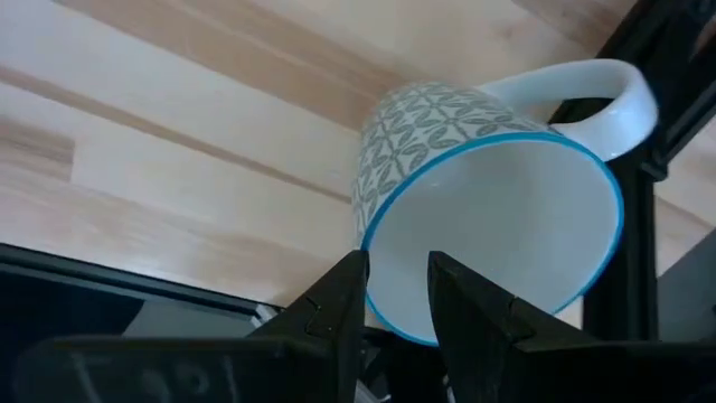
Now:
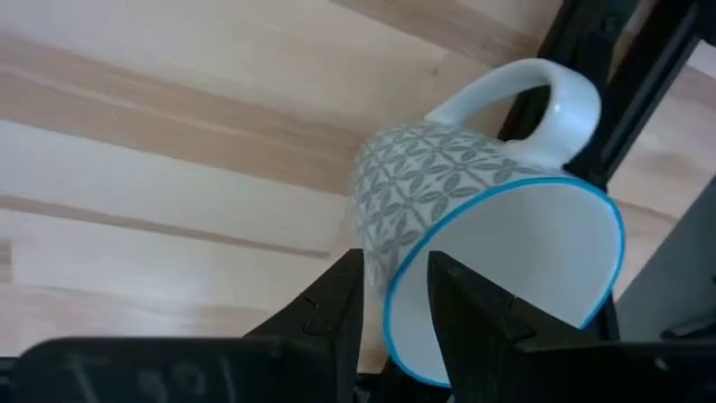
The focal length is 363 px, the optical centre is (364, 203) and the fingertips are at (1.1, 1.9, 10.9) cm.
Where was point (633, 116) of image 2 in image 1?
[704, 106]
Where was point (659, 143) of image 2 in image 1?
[712, 147]
